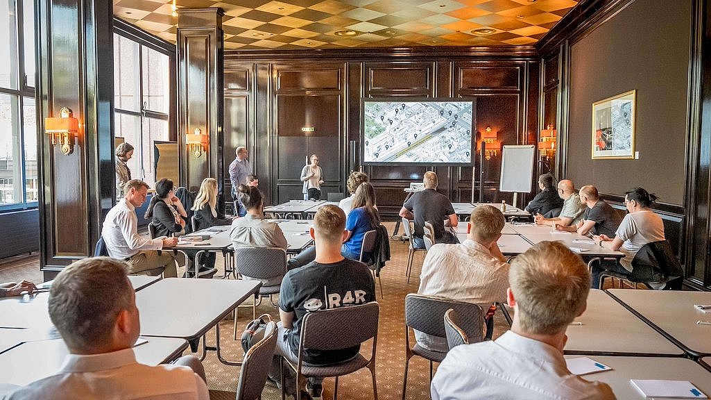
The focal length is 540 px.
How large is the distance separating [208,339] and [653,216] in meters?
4.14

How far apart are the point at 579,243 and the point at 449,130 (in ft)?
25.0

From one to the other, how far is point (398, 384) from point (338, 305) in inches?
46.8

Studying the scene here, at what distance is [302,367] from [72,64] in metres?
4.56

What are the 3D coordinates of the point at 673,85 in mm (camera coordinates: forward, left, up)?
(6348, -3745, 1342)

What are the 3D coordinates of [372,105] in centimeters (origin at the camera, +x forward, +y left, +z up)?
(1258, -40, 219)

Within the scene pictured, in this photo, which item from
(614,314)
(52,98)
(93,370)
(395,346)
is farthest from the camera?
(52,98)

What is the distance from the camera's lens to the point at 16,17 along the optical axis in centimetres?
805

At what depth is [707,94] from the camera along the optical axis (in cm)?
553

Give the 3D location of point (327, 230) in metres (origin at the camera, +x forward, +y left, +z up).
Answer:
(2.85, 0.15, -0.16)

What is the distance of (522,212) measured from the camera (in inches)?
311

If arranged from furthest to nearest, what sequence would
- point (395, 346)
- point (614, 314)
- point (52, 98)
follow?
point (52, 98) > point (395, 346) > point (614, 314)

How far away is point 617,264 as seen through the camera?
5086 millimetres

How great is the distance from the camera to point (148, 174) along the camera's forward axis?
1129cm

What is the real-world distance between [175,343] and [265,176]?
10917mm

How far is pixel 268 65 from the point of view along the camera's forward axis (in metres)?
12.9

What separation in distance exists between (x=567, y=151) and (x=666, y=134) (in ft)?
12.8

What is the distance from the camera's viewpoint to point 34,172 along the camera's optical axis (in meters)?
8.48

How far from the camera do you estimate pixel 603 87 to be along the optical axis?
28.1 ft

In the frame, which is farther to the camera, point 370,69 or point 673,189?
point 370,69

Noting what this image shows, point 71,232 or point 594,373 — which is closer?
point 594,373

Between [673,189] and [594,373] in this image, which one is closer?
[594,373]

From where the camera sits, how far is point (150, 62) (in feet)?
37.3
